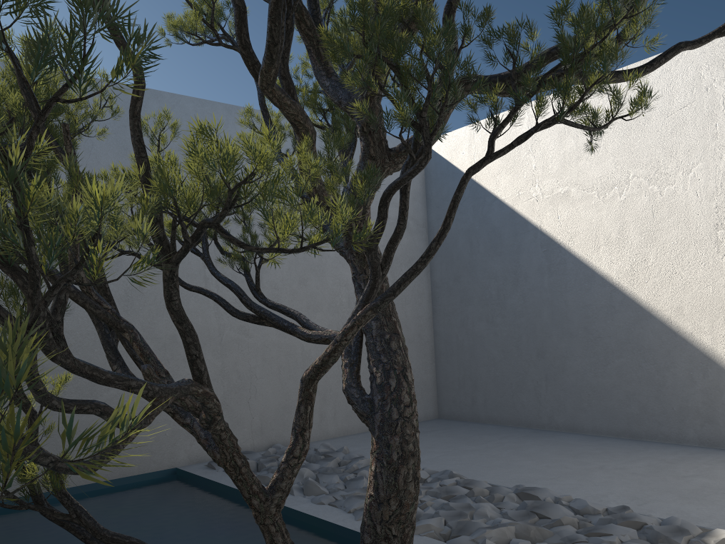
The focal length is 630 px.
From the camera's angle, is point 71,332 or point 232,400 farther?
point 232,400

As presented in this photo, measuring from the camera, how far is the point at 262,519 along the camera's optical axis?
1.64 meters

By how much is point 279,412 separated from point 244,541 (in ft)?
7.02

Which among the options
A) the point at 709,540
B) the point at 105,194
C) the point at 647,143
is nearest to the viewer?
the point at 105,194

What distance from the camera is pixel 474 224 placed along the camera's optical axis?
5863mm

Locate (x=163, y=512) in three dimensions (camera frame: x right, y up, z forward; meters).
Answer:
(-1.13, -1.36, 3.49)

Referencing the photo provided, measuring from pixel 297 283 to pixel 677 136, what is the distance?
304 centimetres

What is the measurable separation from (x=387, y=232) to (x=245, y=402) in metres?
2.12

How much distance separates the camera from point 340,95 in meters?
1.94

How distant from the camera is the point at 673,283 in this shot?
4.44 metres

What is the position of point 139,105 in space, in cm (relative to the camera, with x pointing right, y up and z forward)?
(-37, 28, 108)

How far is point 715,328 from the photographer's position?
166 inches

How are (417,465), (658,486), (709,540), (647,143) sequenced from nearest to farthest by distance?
(417,465) → (709,540) → (658,486) → (647,143)

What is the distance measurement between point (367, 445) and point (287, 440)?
0.67 m

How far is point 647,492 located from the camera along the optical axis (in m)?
3.22

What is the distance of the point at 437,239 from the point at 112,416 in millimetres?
1190

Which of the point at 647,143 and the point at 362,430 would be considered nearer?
the point at 647,143

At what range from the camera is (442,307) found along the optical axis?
616 cm

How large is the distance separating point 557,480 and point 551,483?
0.08m

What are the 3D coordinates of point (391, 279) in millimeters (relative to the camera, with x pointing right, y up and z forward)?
(273, -72, 5970)

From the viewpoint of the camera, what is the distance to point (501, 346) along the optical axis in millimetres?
5592

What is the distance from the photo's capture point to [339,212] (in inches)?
38.3

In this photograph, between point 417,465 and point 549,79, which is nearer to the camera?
point 549,79
